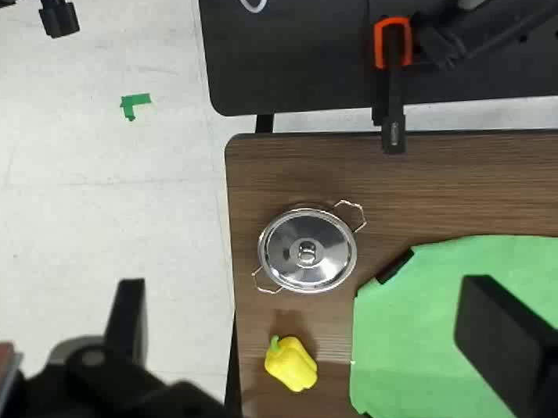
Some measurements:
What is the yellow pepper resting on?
The brown table
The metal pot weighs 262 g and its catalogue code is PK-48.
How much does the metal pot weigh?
The metal pot weighs 262 g.
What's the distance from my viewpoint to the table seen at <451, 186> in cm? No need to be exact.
Around 59 cm.
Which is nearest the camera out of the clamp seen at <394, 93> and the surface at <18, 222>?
The clamp seen at <394, 93>.
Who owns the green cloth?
I can't tell from the photo who owns the green cloth.
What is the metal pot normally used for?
Cooking food
